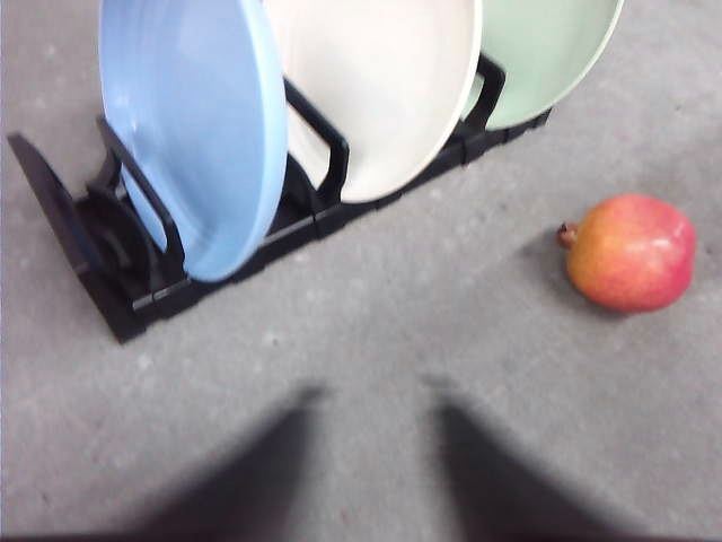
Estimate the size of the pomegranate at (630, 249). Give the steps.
Real size ≈ 7.9 cm
Endpoints: (614, 196), (649, 310)
Size in the image = √((649 - 614)² + (310 - 196)²) = 119 px
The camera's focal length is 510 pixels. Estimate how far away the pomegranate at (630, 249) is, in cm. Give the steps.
Depth = focal length · real size / size in the image = 510 · 7.9 / 119 = 33.9 cm
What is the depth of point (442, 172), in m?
0.43
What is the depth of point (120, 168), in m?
0.36
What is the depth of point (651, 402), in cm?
33.6
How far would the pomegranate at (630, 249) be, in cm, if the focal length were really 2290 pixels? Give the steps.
Depth = focal length · real size / size in the image = 2290 · 7.9 / 119 = 152.0 cm
